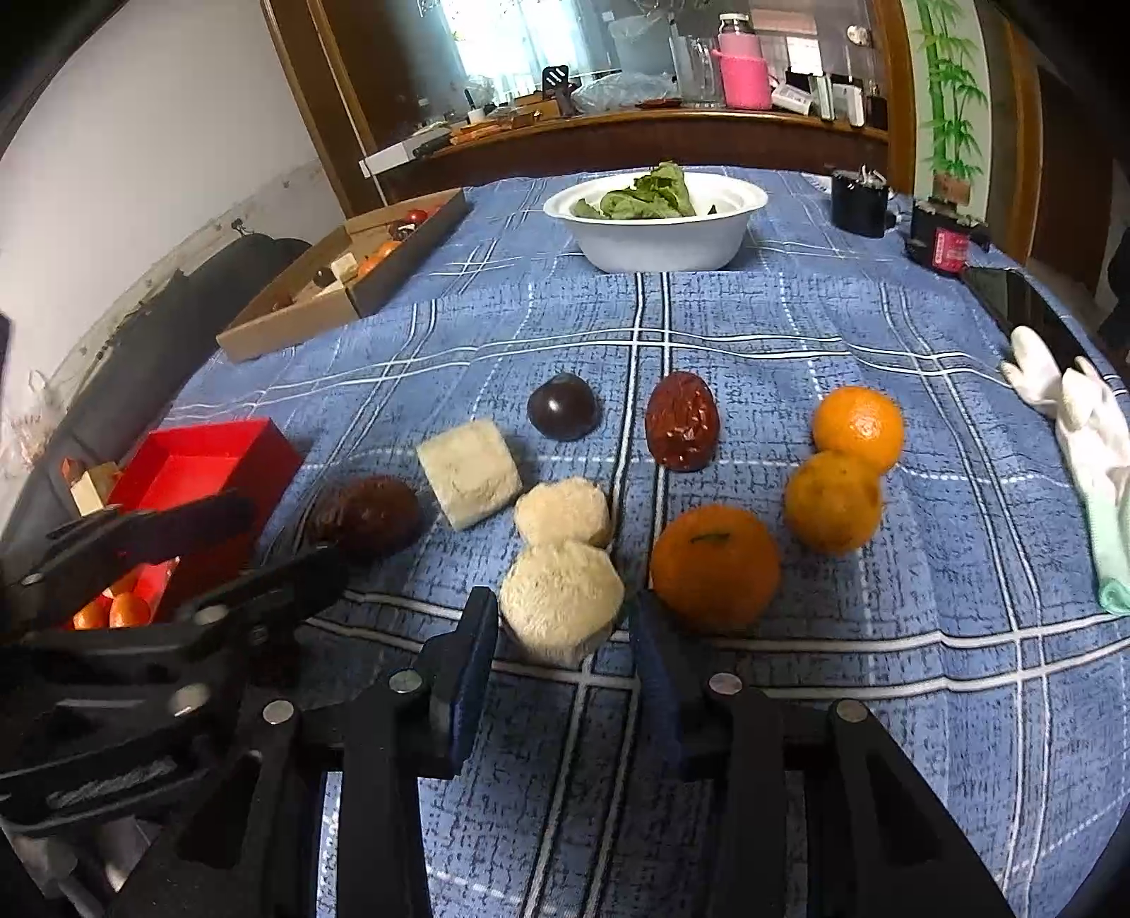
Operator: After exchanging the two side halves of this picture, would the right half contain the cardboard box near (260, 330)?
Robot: yes
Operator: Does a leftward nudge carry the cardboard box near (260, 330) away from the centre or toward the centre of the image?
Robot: away from the centre
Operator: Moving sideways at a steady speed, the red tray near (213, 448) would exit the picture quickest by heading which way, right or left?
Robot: left
